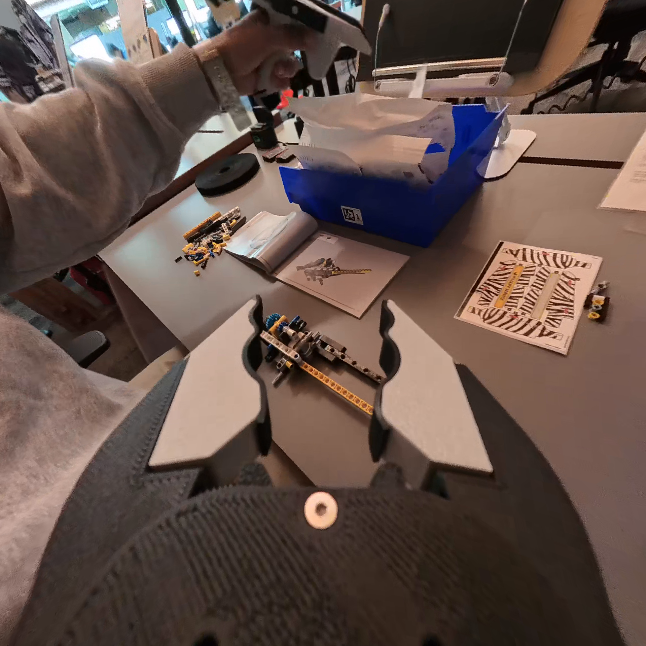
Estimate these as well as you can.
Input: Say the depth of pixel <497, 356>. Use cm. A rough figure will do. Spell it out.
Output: twenty-eight centimetres
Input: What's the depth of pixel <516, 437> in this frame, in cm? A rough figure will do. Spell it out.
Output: seven centimetres
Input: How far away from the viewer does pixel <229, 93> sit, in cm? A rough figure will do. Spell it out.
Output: thirty-four centimetres
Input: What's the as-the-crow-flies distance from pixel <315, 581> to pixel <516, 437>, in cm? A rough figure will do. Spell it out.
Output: six centimetres
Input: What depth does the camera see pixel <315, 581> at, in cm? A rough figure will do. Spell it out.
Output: four centimetres
